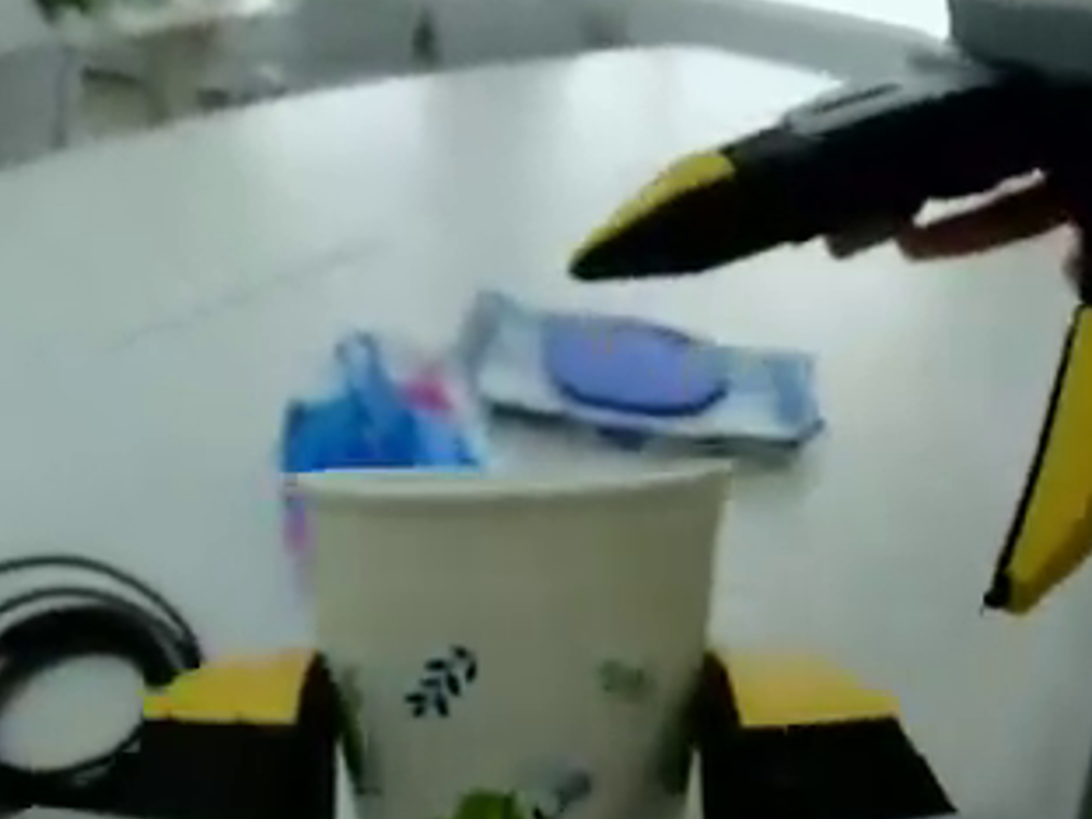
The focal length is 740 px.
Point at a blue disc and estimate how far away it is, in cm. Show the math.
Location: (607, 362)
Opposite edges: (544, 360), (726, 374)
Apparent size = sqrt((726 - 544)**2 + (374 - 360)**2) = 183 px
Actual size ~ 10.6 cm
Depth = focal length * actual size / apparent size = 740 * 10.6 / 183 = 42.9 cm
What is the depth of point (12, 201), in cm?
70.8
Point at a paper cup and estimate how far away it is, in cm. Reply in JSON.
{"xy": [505, 624], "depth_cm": 8.7}
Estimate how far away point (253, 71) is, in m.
2.514
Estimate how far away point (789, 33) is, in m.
2.183
